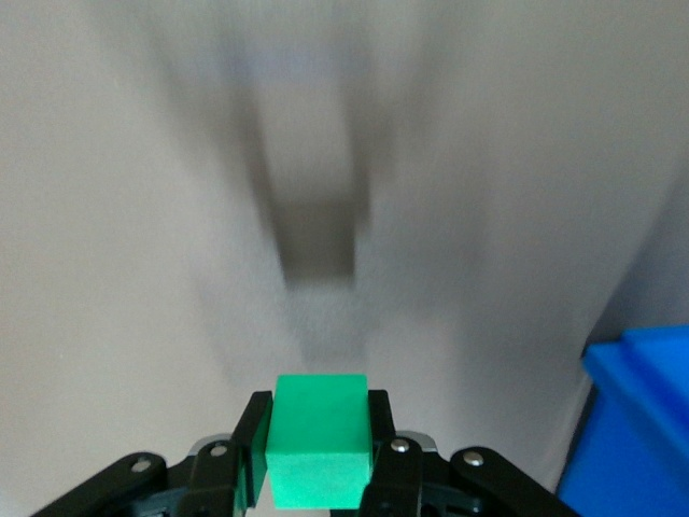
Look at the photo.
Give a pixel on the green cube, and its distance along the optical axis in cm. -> column 319, row 453, 13.9 cm
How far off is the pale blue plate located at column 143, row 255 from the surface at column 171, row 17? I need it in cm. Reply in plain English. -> I can't see the pale blue plate here.
